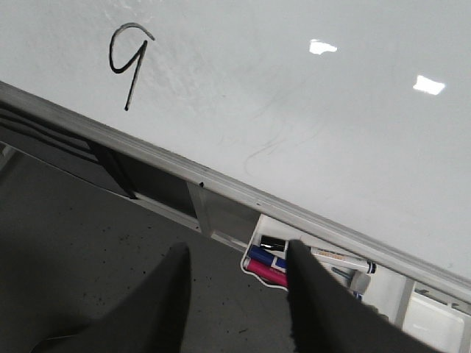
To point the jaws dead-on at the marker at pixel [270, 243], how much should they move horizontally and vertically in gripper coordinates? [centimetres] Right by 4.4 centimetres, then down by 17.6 centimetres.
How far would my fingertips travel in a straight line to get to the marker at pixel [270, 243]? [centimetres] Roughly 34.4 centimetres.
